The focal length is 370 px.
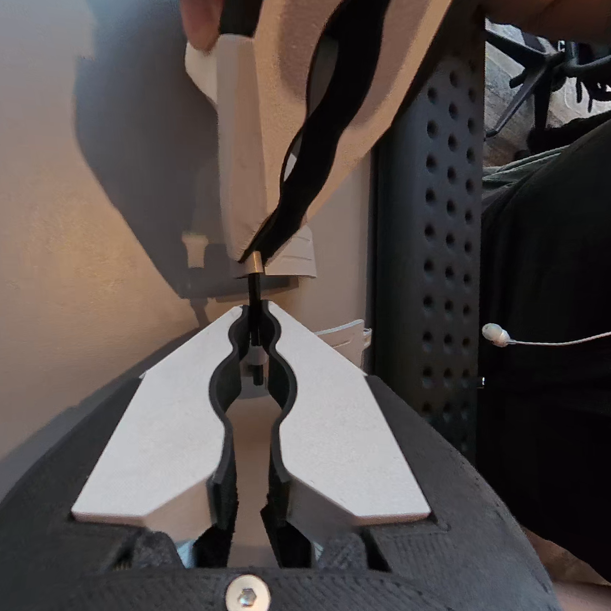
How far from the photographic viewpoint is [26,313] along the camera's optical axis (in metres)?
0.12

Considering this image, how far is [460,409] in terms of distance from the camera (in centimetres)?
25.4

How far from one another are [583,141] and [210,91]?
1.011ft

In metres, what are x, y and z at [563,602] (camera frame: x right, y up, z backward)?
(0.167, -0.198, -0.250)

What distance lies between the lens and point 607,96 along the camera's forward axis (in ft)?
5.13

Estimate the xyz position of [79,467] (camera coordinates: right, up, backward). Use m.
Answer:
(-0.044, -0.032, -0.064)

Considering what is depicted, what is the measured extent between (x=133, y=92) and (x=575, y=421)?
30.7cm

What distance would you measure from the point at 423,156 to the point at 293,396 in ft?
0.66

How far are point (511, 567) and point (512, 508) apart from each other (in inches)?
12.76

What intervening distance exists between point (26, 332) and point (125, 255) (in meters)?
0.05

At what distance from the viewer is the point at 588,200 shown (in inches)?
11.08

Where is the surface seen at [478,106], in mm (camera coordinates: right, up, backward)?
(115, 135, -293)

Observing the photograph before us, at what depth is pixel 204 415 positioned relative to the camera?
0.08 meters

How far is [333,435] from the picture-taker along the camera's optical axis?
0.08 metres

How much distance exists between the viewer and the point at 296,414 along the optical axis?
82 millimetres

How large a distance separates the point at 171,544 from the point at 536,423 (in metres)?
0.28

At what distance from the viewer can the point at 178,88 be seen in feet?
0.56

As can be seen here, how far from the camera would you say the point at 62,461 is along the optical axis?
0.07 metres
